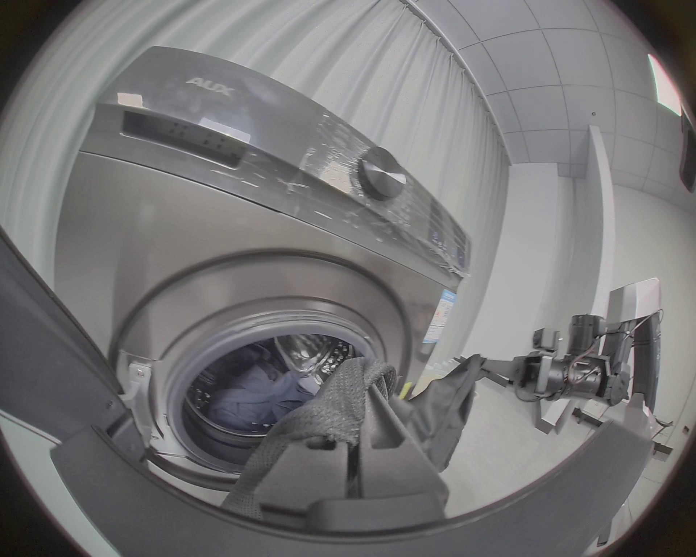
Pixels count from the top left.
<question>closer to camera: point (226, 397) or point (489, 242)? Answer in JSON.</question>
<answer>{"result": "point (226, 397)"}</answer>
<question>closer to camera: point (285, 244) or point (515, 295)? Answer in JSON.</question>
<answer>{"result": "point (285, 244)"}</answer>
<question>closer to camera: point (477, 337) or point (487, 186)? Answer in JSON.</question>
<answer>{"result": "point (487, 186)"}</answer>
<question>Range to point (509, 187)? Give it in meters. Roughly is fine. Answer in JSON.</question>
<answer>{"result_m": 1.9}</answer>
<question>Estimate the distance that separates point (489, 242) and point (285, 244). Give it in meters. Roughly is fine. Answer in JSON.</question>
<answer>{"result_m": 2.3}</answer>
